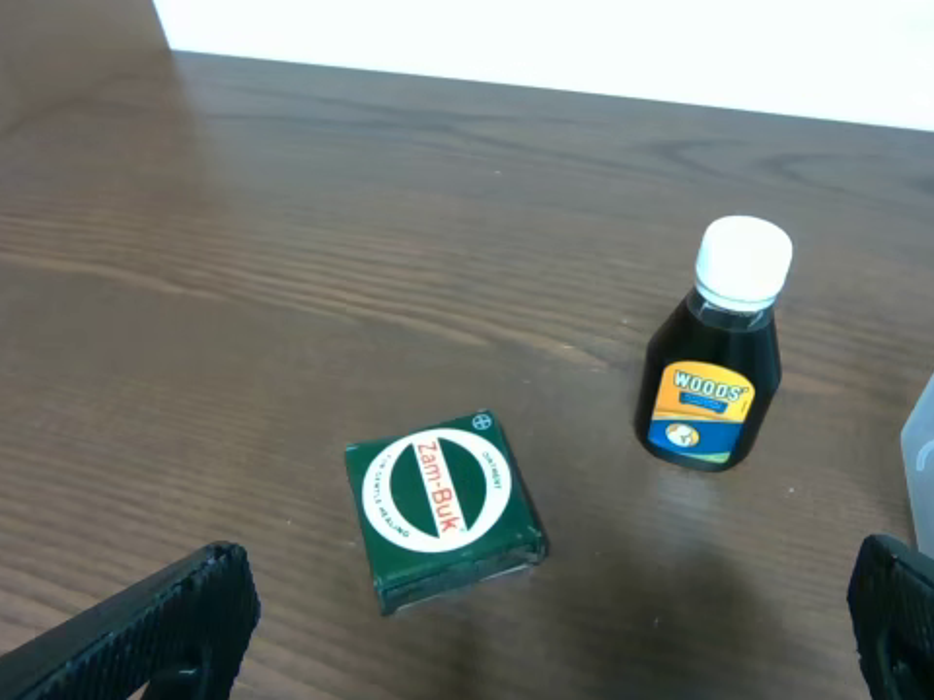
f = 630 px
If this photo were flipped horizontally, which side would the dark bottle seen at x=713, y=352 be on, left or right?
left
Is more or less of the white cap seen at x=748, y=245 found on the photo's right half than on its left half?
more
Measuring in pixels up from the bottom edge of the photo, is the dark bottle seen at x=713, y=352 at a greater height than the white cap seen at x=748, y=245?
no
